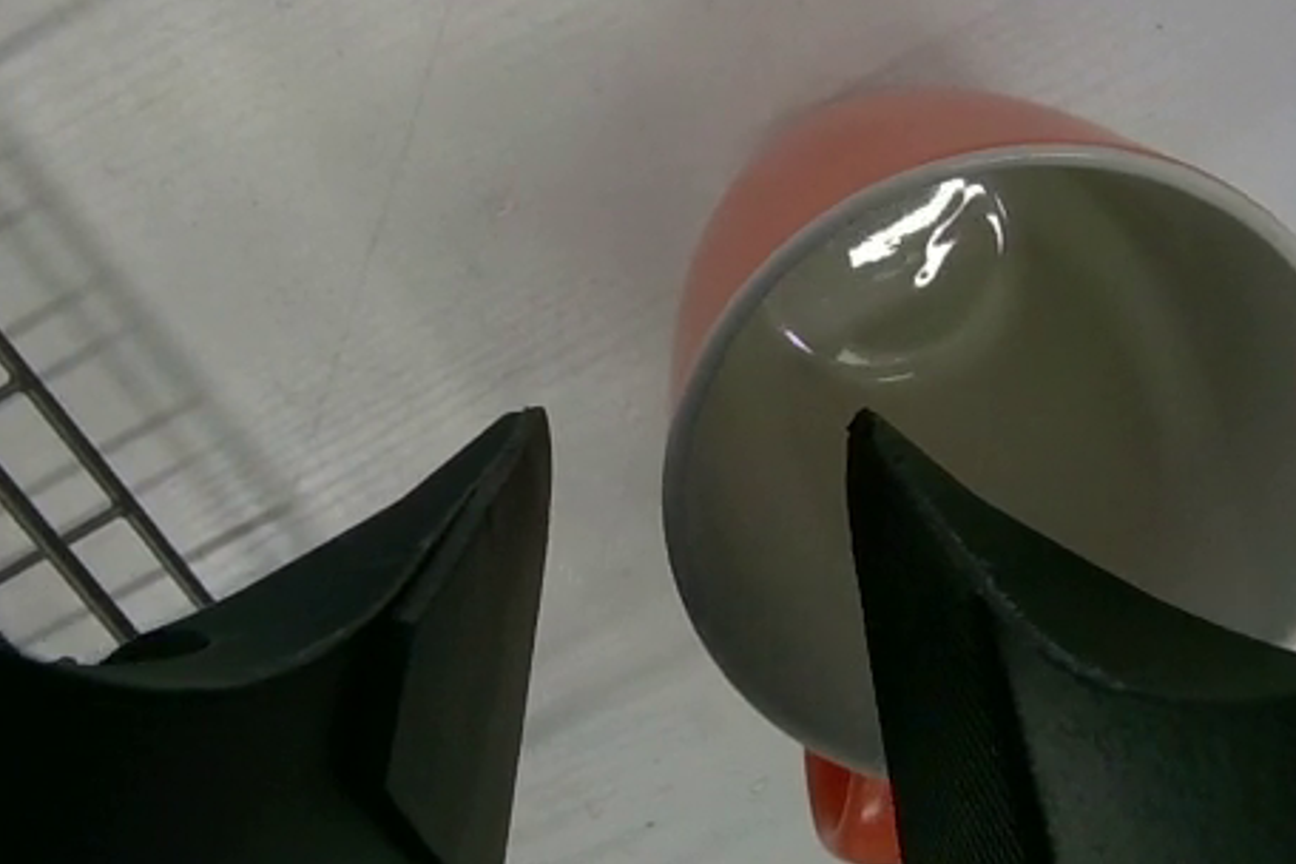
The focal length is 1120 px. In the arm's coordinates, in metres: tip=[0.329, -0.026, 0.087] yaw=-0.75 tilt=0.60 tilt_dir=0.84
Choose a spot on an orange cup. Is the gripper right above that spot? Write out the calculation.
Orange cup: at (1092, 328)
Spot straight below the gripper: (691, 407)
Error right in the picture ~ 0.063 m
Error up in the picture ~ 0.001 m
Picture right, in the arm's axes = (cos(yaw), sin(yaw)) = (cos(-0.75), sin(-0.75)) = (0.732, -0.682)
Picture up, in the arm's axes = (-sin(yaw), cos(yaw)) = (0.682, 0.732)
Move = error right * picture right + error up * picture up = 0.063 * (0.732, -0.682) + 0.001 * (0.682, 0.732) = (0.047, -0.042) m
Goal = tip + move = (0.329, -0.026) + (0.047, -0.042) = (0.376, -0.068) m
Distance to move = sqrt(0.047**2 + (-0.042)**2) = 0.063 m
Lined up (within 0.02 m)? 0.063 >= 0.02, so no
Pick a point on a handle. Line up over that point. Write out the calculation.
Handle: at (854, 808)
Spot straight below the gripper: (691, 407)
Error right in the picture ~ 0.024 m
Error up in the picture ~ -0.062 m
Picture right, in the arm's axes = (cos(yaw), sin(yaw)) = (cos(-0.75), sin(-0.75)) = (0.732, -0.682)
Picture up, in the arm's axes = (-sin(yaw), cos(yaw)) = (0.682, 0.732)
Move = error right * picture right + error up * picture up = 0.024 * (0.732, -0.682) + (-0.062) * (0.682, 0.732) = (-0.025, -0.062) m
Goal = tip + move = (0.329, -0.026) + (-0.025, -0.062) = (0.304, -0.088) m
Distance to move = sqrt((-0.025)**2 + (-0.062)**2) = 0.067 m
Lined up before moving (within 0.02 m)? 0.067 >= 0.02, so no
